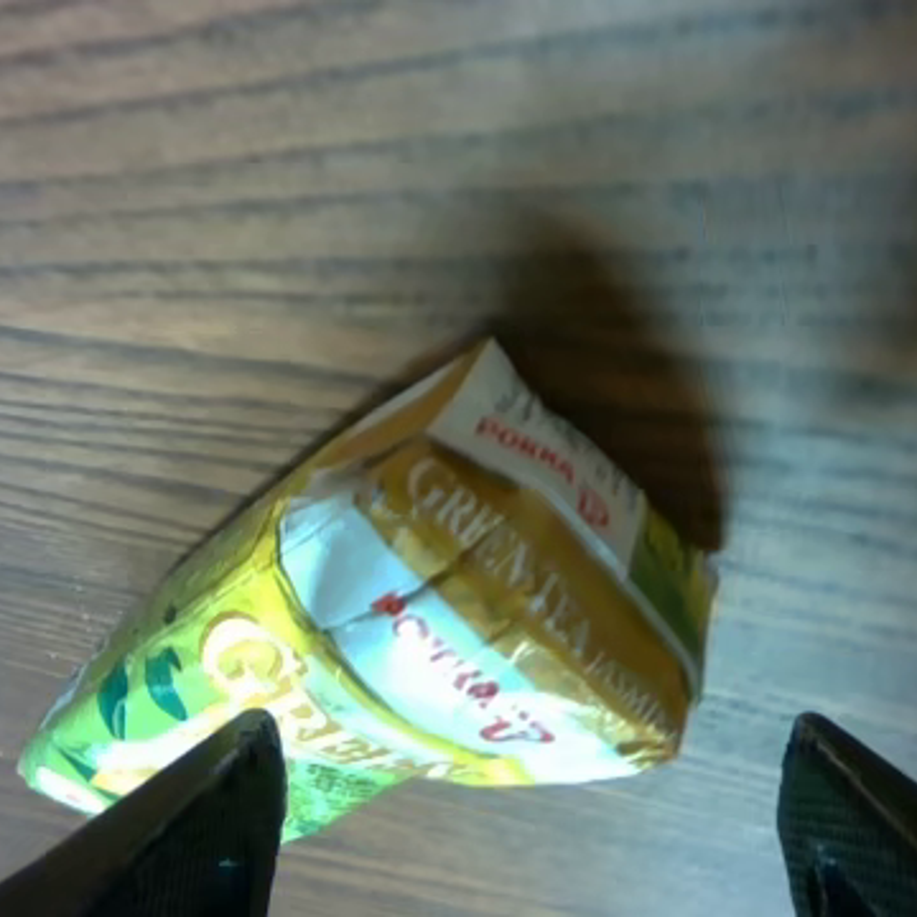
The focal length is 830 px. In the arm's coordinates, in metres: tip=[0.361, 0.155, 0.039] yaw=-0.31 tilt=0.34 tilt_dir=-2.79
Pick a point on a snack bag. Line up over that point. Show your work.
Snack bag: at (447, 599)
Going straight down, the gripper lands at: (540, 715)
Error right in the image ~ -0.011 m
Error up in the image ~ 0.015 m
Image right, in the arm's axes = (cos(yaw), sin(yaw)) = (cos(-0.31), sin(-0.31)) = (0.952, -0.305)
Image up, in the arm's axes = (-sin(yaw), cos(yaw)) = (0.305, 0.952)
Move = error right * image right + error up * image up = -0.011 * (0.952, -0.305) + 0.015 * (0.305, 0.952) = (-0.006, 0.018) m
Target = tip + move = (0.361, 0.155) + (-0.006, 0.018) = (0.355, 0.173) m
Length of the move = sqrt((-0.006)**2 + 0.018**2) = 0.019 m
Lined up before moving (within 0.02 m)? 0.019 < 0.02, so yes
